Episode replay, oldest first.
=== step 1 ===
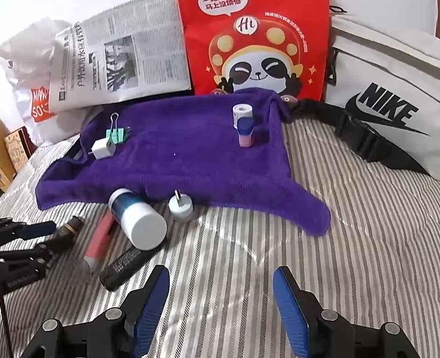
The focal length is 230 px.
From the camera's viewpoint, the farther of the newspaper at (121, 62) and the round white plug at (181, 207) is the newspaper.
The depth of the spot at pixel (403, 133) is 244 mm.
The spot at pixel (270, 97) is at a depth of 330 mm.
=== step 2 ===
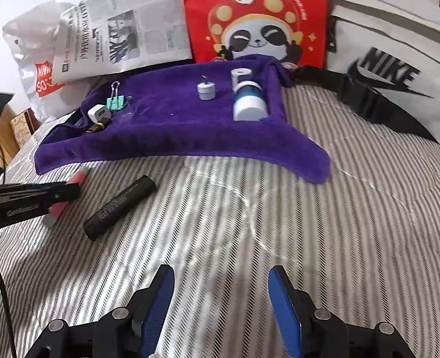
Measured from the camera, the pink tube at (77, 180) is 231 mm away.
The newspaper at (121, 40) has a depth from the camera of 343 mm.
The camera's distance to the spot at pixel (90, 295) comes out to 138 mm.
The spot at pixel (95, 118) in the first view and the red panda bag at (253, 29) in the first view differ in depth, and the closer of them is the red panda bag at (253, 29) in the first view.
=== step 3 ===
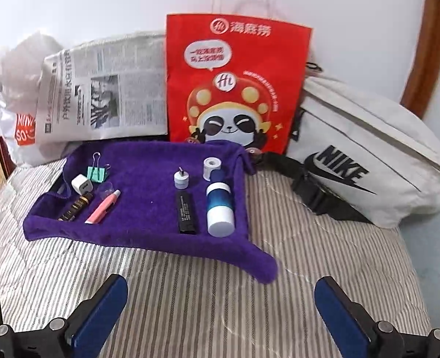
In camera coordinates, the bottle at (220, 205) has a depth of 300 mm.
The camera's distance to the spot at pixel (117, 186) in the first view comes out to 234 mm.
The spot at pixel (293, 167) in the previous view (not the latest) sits 195 mm from the camera.
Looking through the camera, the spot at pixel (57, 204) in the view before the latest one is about 199 mm away.
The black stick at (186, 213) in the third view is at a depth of 318 mm.
